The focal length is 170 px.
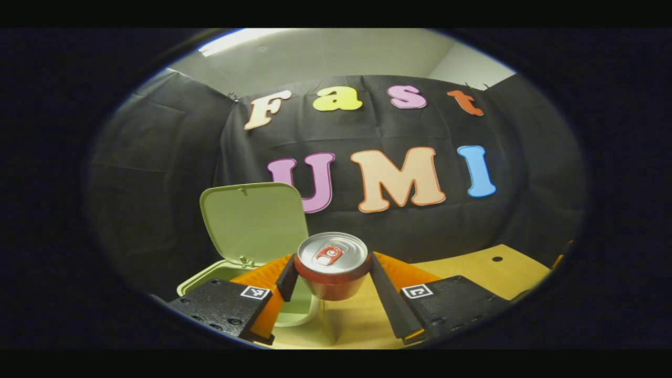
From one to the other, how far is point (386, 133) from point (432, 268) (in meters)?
0.71

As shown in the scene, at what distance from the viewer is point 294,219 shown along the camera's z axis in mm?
251

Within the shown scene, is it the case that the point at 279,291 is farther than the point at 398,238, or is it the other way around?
the point at 398,238

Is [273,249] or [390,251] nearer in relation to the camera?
[273,249]

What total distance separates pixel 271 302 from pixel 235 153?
93.8cm

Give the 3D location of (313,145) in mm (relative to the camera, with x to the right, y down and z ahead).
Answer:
(-97, -227, 695)

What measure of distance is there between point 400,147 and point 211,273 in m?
0.76

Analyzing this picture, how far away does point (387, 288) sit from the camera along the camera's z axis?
0.09m

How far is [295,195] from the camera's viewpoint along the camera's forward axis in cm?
24.9

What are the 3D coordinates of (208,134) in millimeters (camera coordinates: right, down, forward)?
(-716, -363, 676)

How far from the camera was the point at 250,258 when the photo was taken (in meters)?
0.26

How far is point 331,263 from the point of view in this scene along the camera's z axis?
0.12 meters

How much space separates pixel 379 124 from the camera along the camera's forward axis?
2.204ft

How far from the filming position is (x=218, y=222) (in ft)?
0.79

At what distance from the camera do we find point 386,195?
2.021ft

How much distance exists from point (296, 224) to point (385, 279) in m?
0.18

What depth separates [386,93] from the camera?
0.70 metres

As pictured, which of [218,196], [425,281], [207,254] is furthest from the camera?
[207,254]

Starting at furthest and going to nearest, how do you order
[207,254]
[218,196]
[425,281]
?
[207,254] > [218,196] > [425,281]

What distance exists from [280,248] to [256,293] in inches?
7.85

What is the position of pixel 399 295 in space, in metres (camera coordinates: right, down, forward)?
(0.036, 0.067, 0.071)

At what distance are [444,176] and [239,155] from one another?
3.305 feet

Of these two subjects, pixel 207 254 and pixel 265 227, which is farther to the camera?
pixel 207 254
